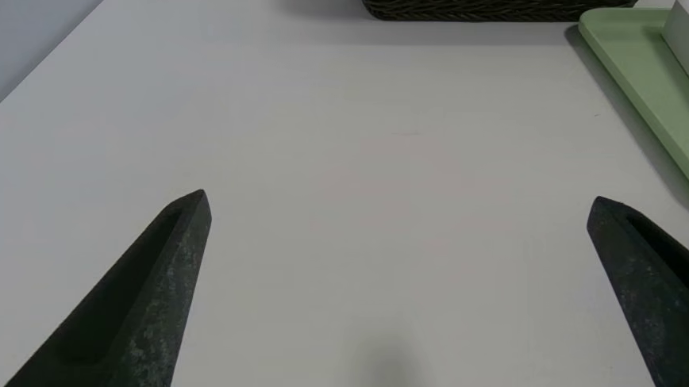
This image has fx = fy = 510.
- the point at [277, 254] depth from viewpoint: 24.1 centimetres
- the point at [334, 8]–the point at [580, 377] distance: 38.3 centimetres
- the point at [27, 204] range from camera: 27.1 centimetres
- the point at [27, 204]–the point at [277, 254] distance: 14.0 centimetres
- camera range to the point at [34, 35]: 40.2 centimetres
